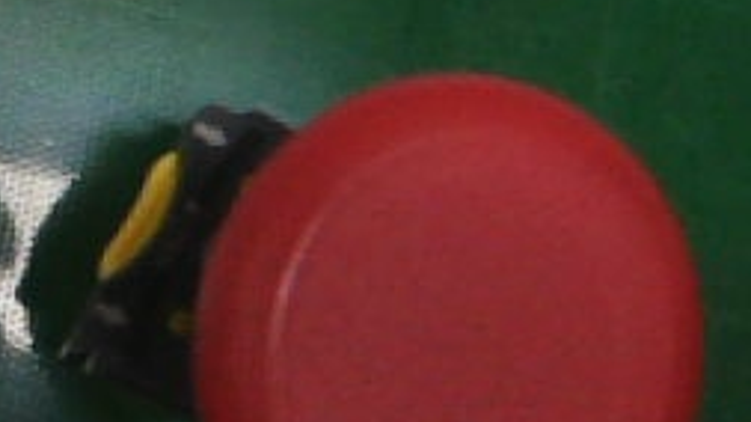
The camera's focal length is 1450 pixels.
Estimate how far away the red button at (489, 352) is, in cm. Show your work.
Physical span ~ 4.0 cm
Edge pixels: (194, 352), (702, 352)
Span in the image = 702 - 194 = 508 px
Depth = focal length * physical span / span in the image = 1450 * 4.0 / 508 = 11.4 cm
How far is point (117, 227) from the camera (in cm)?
16.9
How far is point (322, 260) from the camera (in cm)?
10.7
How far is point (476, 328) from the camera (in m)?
0.109
